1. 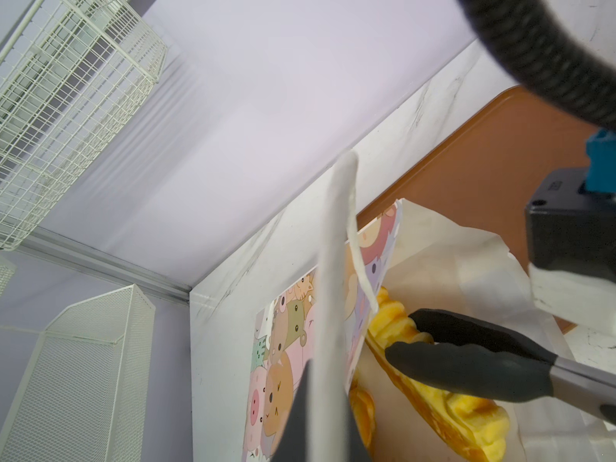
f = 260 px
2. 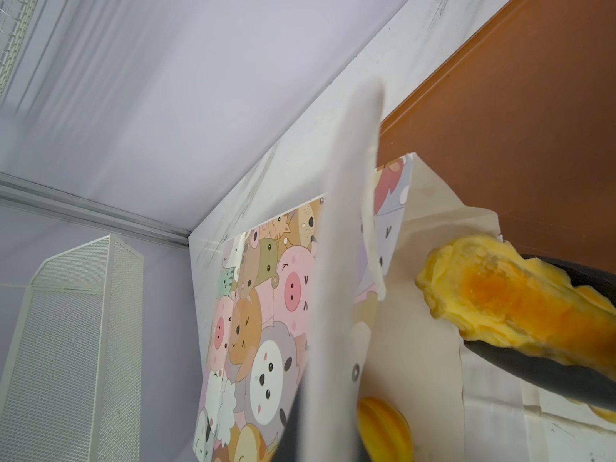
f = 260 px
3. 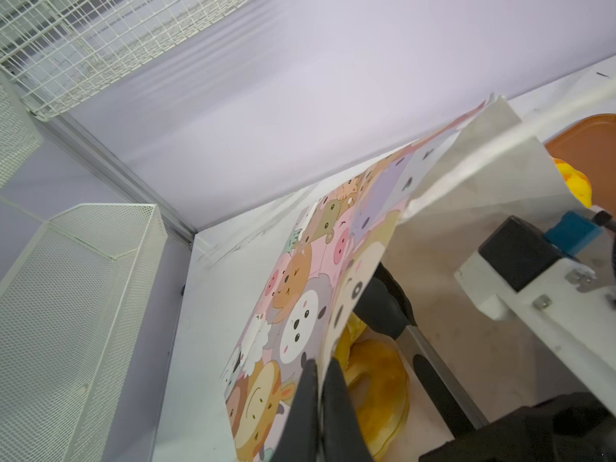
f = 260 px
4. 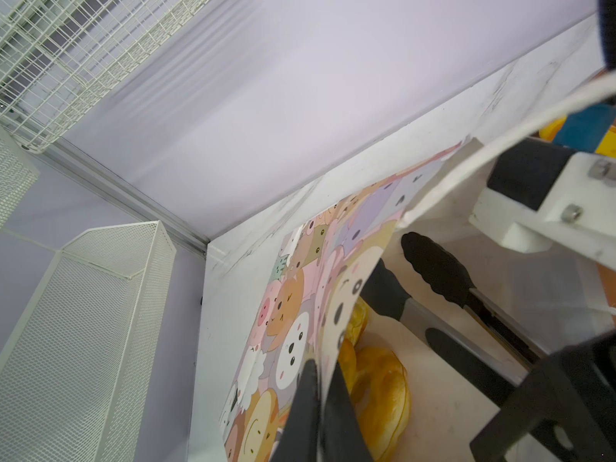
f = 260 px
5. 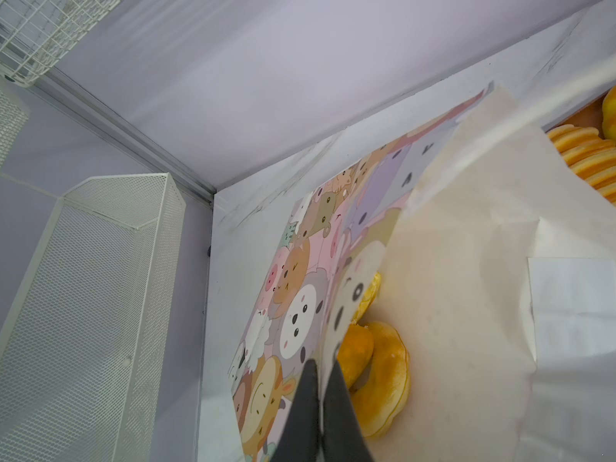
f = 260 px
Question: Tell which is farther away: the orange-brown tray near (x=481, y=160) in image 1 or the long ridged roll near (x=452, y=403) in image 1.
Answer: the orange-brown tray

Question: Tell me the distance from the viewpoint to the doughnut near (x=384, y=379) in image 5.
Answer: 0.221 metres

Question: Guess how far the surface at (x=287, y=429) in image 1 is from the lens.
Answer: 0.066 metres

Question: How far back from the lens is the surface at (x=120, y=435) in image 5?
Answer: 0.210 metres

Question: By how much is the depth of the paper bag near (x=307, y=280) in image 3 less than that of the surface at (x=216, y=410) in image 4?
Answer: 0.248 metres

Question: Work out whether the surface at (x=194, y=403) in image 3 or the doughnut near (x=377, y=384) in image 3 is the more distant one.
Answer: the surface at (x=194, y=403) in image 3

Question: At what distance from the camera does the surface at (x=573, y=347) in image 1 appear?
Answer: 0.233 metres

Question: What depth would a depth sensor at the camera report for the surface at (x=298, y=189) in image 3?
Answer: 0.587 metres

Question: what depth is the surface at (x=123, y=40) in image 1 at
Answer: 0.354 metres

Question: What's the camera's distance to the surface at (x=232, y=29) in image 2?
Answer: 0.379 metres

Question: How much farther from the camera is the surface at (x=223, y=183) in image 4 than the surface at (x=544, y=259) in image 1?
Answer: 0.459 metres

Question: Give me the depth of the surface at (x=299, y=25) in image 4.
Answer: 0.377 metres

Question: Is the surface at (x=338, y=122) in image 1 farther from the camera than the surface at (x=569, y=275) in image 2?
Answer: yes

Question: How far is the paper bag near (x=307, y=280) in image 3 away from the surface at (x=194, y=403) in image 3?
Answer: 0.360 metres

